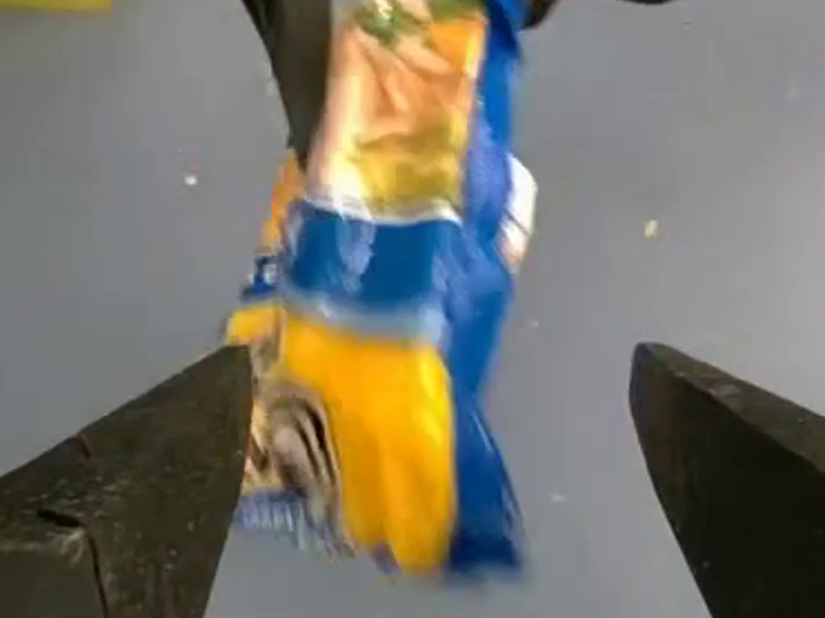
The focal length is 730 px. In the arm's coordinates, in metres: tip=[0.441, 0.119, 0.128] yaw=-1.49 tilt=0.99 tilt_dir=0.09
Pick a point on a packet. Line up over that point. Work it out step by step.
Packet: at (396, 265)
Spot straight below the gripper: (454, 422)
Offset right in the picture ~ -0.010 m
Offset up in the picture ~ 0.019 m
Picture right, in the arm's axes = (cos(yaw), sin(yaw)) = (cos(-1.49), sin(-1.49)) = (0.081, -0.997)
Picture up, in the arm's axes = (-sin(yaw), cos(yaw)) = (0.997, 0.081)
Move = offset right * picture right + offset up * picture up = -0.010 * (0.081, -0.997) + 0.019 * (0.997, 0.081) = (0.018, 0.012) m
New position = tip + move = (0.441, 0.119) + (0.018, 0.012) = (0.459, 0.131) m
Distance to move = sqrt(0.018**2 + 0.012**2) = 0.022 m
Lined up before the move (within 0.02 m)? 0.022 >= 0.02, so no
